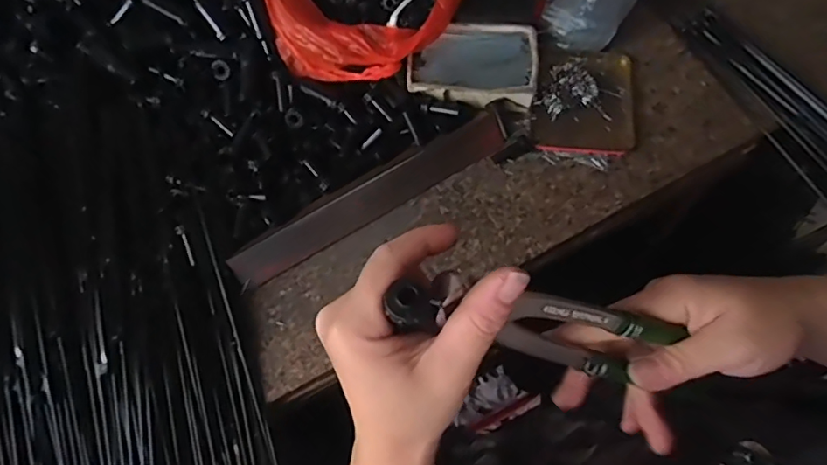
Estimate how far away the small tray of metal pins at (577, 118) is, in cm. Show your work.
Opposite edges: (584, 52), (584, 153)
Real span ~ 10.3 cm
Span in the image = 153 - 52 = 101 px
Focal length ~ 540 px
Distance = focal length * real span / span in the image = 540 * 10.3 / 101 = 55.1 cm
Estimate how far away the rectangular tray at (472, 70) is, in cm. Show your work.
Opposite edges: (406, 63), (538, 66)
Real span ~ 13.5 cm
Span in the image = sqrt((538 - 406)**2 + (66 - 63)**2) = 132 px
Distance = focal length * real span / span in the image = 540 * 13.5 / 132 = 55.2 cm
